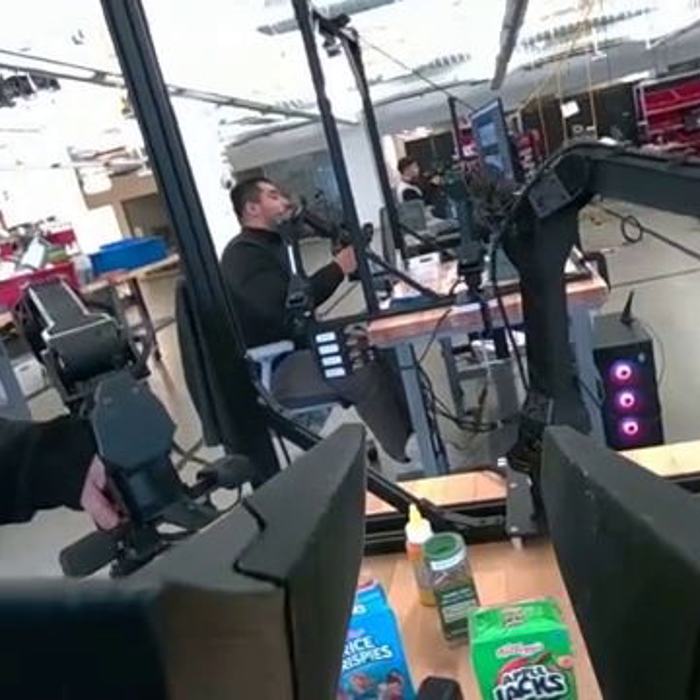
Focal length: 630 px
| fingertip centering move for the green packet at (518, 632) (centimeters; count right and up as positive) | (7.7, -31.4) |
